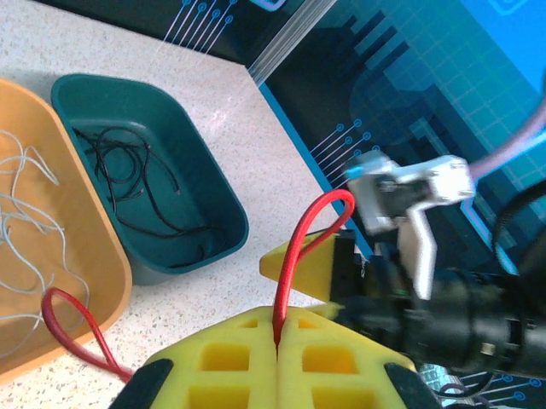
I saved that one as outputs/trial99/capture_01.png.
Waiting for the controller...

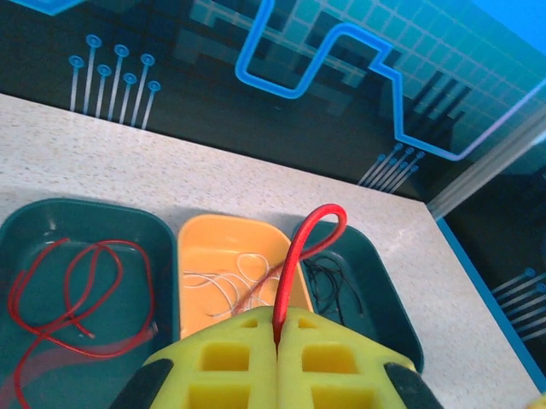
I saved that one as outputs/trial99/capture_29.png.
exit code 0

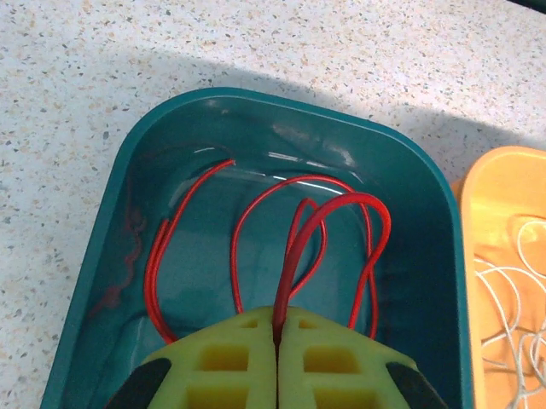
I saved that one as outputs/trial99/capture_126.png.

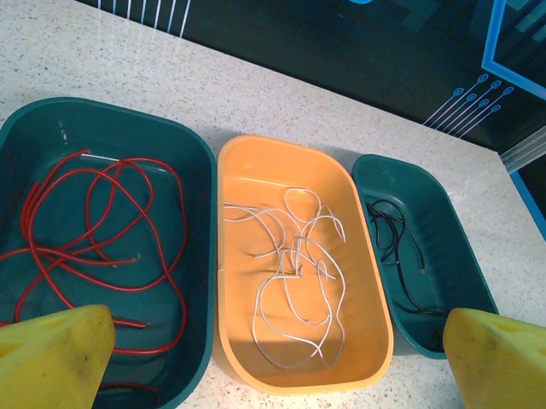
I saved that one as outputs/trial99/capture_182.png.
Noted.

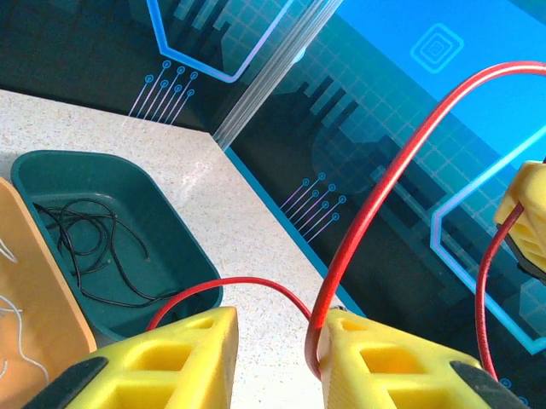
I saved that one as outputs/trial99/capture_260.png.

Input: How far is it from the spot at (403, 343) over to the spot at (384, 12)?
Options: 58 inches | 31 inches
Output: 31 inches
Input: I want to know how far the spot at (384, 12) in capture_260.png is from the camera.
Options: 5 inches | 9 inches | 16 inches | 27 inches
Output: 27 inches
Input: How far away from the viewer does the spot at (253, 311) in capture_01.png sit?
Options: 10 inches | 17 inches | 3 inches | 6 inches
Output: 3 inches
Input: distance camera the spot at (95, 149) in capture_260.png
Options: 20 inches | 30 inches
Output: 20 inches
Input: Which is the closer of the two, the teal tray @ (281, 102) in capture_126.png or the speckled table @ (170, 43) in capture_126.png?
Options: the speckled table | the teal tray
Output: the teal tray
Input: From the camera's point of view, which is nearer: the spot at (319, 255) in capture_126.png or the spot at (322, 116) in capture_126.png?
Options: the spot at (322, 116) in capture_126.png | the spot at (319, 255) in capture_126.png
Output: the spot at (322, 116) in capture_126.png
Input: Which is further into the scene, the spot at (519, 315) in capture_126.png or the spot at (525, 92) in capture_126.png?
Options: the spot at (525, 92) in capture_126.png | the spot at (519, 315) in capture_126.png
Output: the spot at (525, 92) in capture_126.png
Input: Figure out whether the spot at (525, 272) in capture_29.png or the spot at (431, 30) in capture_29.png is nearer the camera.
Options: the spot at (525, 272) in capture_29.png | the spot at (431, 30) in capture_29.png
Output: the spot at (431, 30) in capture_29.png
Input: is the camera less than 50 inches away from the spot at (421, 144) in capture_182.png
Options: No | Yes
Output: Yes
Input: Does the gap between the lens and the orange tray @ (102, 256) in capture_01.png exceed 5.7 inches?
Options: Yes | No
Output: Yes
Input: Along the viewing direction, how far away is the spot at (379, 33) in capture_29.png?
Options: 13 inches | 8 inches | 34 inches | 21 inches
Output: 21 inches
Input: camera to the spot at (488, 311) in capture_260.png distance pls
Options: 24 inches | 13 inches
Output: 24 inches
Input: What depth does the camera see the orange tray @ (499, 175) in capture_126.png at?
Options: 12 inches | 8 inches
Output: 8 inches
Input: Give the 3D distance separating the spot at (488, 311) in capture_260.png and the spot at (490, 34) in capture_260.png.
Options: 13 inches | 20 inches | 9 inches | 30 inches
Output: 20 inches
